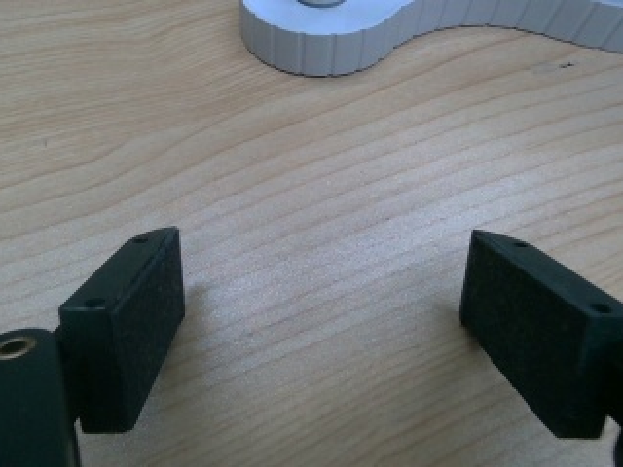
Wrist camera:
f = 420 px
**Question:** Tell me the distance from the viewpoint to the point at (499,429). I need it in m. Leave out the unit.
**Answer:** 0.095

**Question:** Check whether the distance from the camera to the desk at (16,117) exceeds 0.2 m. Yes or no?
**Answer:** no

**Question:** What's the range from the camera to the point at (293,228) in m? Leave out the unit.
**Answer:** 0.116

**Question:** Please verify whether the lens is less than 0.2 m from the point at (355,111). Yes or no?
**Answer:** yes

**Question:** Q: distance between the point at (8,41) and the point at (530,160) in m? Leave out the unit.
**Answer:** 0.186

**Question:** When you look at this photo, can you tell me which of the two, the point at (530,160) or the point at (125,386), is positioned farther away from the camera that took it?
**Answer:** point at (530,160)

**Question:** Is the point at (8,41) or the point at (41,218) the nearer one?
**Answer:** point at (41,218)

